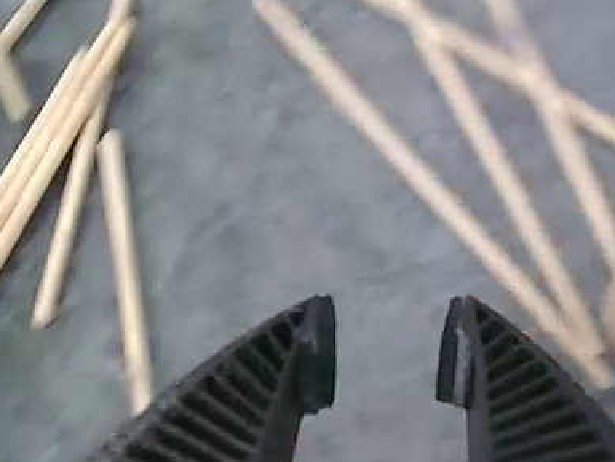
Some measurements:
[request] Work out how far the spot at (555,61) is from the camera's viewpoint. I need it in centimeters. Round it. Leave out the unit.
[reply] 28
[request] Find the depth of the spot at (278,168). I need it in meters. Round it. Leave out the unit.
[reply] 0.27
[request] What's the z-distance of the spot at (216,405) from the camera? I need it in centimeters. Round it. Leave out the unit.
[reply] 10
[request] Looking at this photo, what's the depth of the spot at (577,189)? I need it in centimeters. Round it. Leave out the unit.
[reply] 27
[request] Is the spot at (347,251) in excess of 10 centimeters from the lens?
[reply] yes
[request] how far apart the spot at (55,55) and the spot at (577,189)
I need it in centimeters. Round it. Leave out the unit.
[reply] 20
